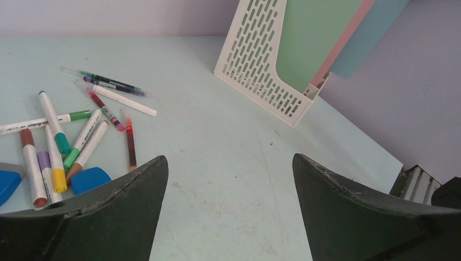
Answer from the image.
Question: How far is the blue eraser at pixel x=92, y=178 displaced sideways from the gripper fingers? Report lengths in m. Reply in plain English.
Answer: 0.179 m left.

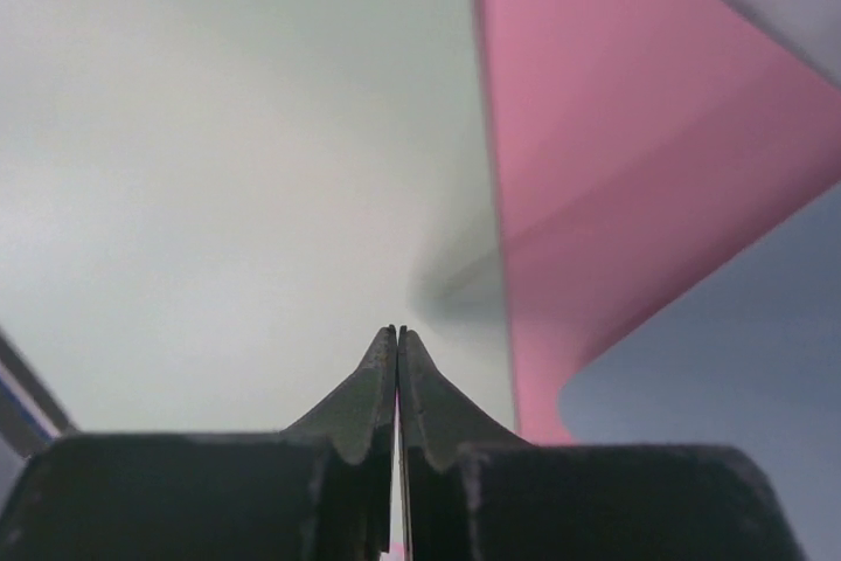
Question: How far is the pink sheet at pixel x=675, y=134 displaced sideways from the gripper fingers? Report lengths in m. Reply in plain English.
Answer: 0.064 m right.

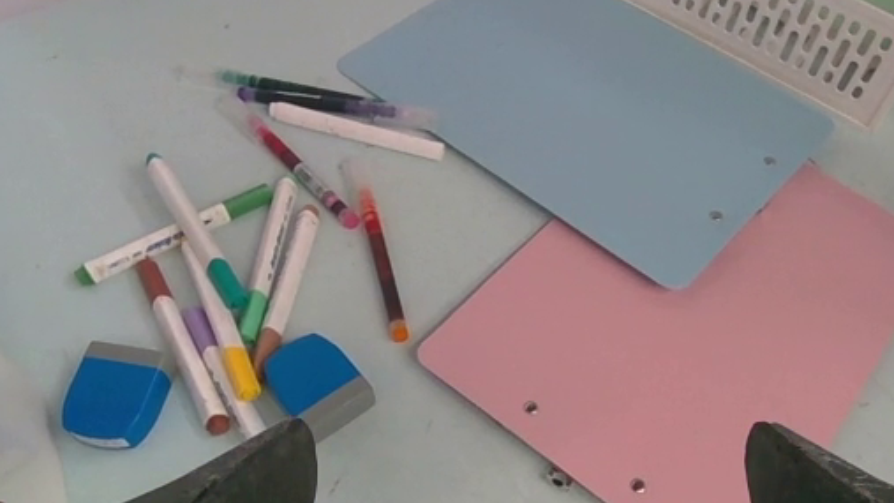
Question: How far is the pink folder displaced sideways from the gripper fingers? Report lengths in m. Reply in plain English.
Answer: 0.056 m right.

